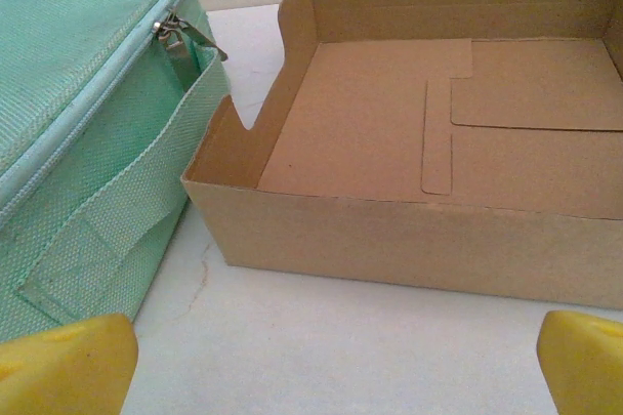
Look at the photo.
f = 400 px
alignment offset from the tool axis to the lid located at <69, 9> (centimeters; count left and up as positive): 13.6, 6.4
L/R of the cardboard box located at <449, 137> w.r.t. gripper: right
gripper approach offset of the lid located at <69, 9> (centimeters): 15.3
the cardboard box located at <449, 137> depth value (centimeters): 22.7
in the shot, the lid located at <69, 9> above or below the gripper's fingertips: above
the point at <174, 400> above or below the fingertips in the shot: below
